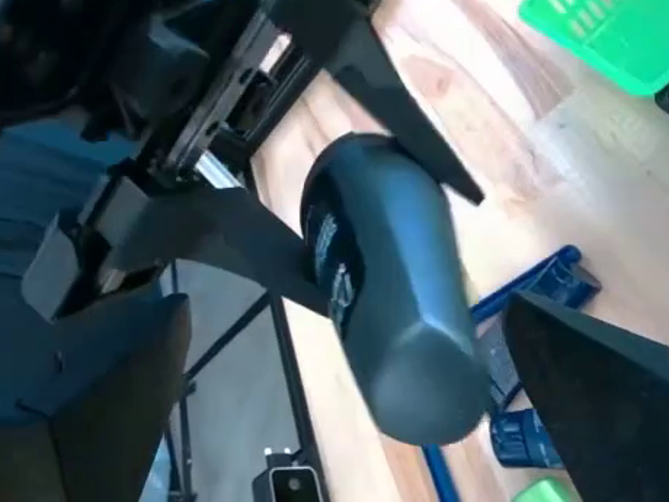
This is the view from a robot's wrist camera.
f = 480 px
What translation, sideways and vertical only, points the jaws at the green basket near [637, 24]?
[a] right 18.8cm; down 7.8cm [b] right 18.8cm; up 7.8cm [c] left 18.8cm; down 7.8cm [d] left 18.8cm; up 7.8cm
Answer: [b] right 18.8cm; up 7.8cm
Could you estimate how far the green basket near [637, 24] is from the camera?
[a] 28.8cm [b] 6.4cm [c] 3.0cm [d] 13.5cm
Answer: [a] 28.8cm
